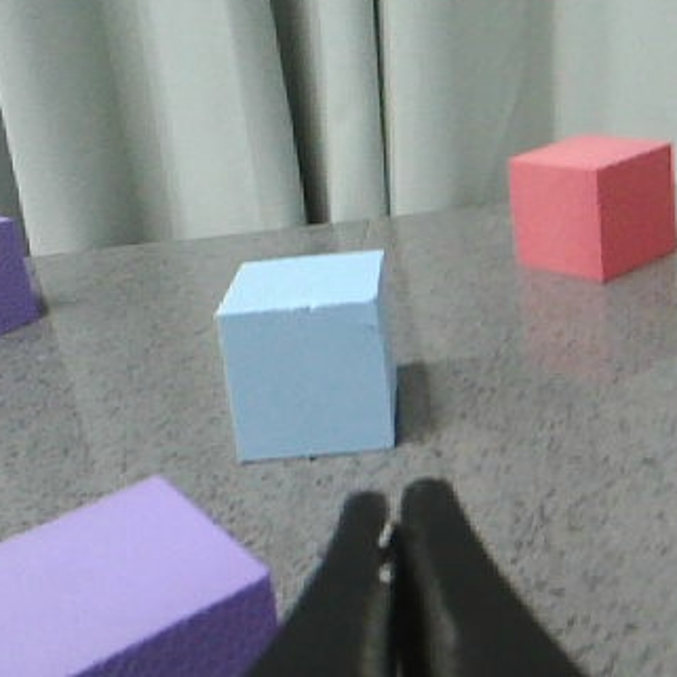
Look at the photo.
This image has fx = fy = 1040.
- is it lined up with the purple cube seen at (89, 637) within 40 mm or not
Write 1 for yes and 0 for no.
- 0
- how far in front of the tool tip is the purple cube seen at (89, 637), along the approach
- about 70 mm
